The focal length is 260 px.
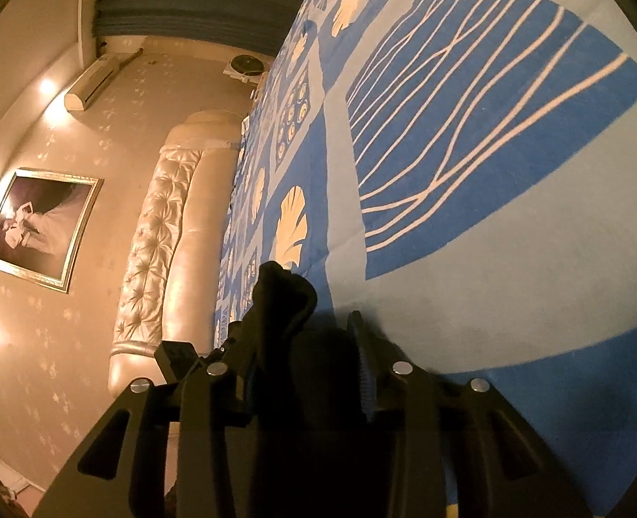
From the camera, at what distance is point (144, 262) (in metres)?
1.199

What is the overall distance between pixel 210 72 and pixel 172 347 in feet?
9.195

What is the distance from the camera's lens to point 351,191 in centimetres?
13.9

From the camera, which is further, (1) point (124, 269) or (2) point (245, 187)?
(1) point (124, 269)

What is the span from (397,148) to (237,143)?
1.667 meters

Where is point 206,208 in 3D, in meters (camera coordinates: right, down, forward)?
(-0.615, -0.278, 1.339)

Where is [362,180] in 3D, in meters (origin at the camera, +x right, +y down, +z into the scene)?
(0.023, -0.040, 0.129)

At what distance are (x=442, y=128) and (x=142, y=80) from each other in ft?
10.195

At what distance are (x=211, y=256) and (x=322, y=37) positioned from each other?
3.861ft

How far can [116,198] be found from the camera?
1.417 m

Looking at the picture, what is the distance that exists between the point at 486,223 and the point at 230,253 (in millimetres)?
1004

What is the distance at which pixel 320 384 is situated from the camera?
95 millimetres

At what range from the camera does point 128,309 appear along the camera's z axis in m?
1.097

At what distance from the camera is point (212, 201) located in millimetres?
1359

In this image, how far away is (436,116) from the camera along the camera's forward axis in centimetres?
8.1

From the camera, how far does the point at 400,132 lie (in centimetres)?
10.3

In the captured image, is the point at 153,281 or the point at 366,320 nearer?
the point at 366,320

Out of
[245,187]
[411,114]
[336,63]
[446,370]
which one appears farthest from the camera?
[245,187]

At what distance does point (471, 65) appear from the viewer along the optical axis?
0.205 ft

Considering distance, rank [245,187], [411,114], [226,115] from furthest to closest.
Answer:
[226,115] > [245,187] > [411,114]

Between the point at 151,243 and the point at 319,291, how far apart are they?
4.676 feet

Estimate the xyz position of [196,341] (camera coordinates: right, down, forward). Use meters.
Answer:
(-0.567, 0.389, 1.092)

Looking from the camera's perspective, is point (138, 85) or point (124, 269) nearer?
point (124, 269)
